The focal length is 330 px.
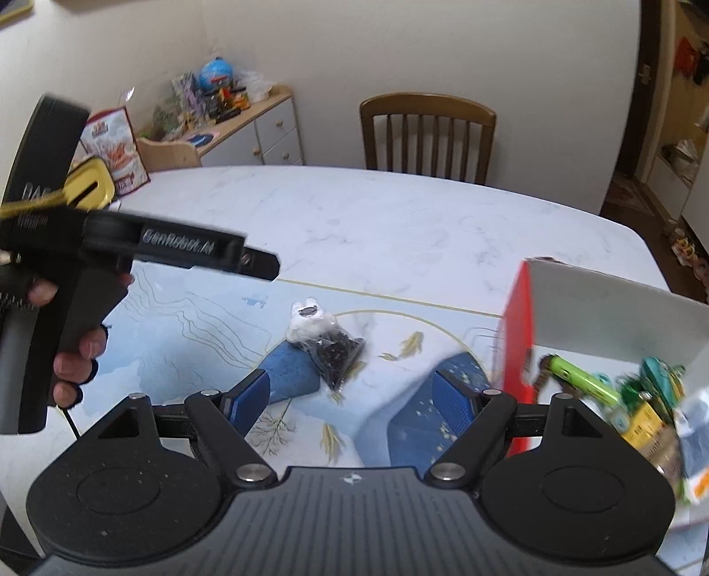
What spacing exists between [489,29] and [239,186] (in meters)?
0.945

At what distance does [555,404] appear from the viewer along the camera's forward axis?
78 millimetres

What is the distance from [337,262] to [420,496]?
385 millimetres

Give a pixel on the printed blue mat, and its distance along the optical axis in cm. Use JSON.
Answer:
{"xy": [186, 324], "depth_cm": 37.3}

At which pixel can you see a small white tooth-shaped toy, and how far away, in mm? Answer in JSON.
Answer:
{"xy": [307, 322], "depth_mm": 330}

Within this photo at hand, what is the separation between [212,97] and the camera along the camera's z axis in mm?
926

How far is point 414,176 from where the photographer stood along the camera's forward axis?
0.568 metres

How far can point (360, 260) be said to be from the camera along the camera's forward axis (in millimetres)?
426

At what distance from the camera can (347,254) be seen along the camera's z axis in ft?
1.428

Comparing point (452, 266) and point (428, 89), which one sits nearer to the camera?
point (452, 266)

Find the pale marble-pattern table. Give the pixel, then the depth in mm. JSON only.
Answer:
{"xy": [399, 222], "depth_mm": 476}

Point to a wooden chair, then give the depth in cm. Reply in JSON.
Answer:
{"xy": [428, 106], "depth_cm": 92.6}

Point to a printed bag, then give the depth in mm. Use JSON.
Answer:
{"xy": [118, 151], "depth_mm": 599}

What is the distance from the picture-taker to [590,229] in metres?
0.442

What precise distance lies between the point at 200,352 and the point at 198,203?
0.364 meters

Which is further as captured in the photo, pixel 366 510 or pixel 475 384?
pixel 475 384

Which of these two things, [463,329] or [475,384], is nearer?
[475,384]

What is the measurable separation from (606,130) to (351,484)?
1370 millimetres

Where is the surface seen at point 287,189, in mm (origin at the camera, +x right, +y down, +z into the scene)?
(-115, -192, 571)

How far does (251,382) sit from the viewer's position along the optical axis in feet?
0.368

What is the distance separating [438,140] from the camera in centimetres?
103.2

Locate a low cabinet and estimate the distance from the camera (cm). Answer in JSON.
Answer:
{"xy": [248, 129], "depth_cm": 89.3}

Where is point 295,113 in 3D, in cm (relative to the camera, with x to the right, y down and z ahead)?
(-21.8, -71.6, 115.1)
